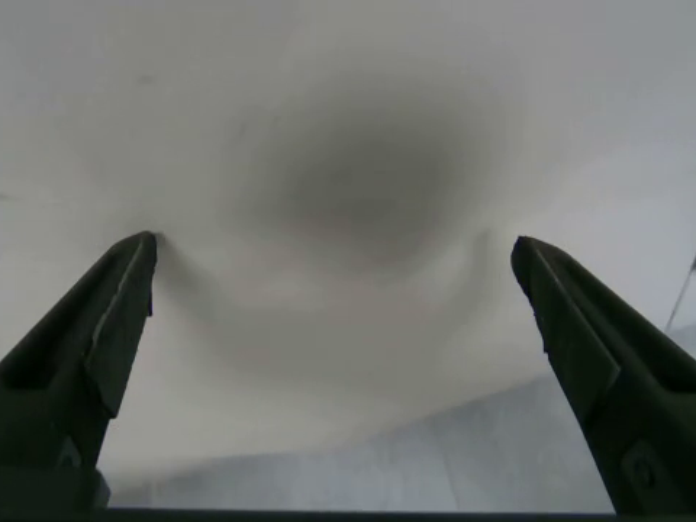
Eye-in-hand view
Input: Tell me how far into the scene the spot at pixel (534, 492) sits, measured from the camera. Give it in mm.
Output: Estimated at 567 millimeters.
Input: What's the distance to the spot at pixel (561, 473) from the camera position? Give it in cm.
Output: The spot at pixel (561, 473) sits about 55.8 centimeters away.
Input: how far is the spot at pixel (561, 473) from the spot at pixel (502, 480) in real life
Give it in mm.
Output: Straight line: 66 millimeters.
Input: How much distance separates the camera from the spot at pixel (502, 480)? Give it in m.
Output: Roughly 0.584 meters.
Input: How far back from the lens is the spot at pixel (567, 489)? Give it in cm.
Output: 55.3 centimeters, roughly.
